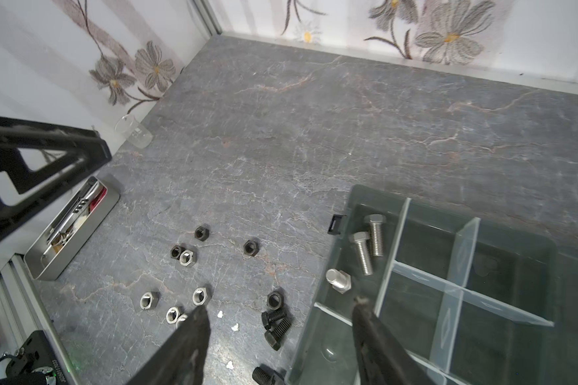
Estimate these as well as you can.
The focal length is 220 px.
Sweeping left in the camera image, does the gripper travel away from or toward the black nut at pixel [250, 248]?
toward
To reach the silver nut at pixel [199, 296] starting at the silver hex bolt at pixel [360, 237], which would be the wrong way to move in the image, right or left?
right
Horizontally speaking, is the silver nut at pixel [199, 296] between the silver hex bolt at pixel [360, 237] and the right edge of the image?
no
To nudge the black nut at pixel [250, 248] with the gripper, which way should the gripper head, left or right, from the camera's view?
left
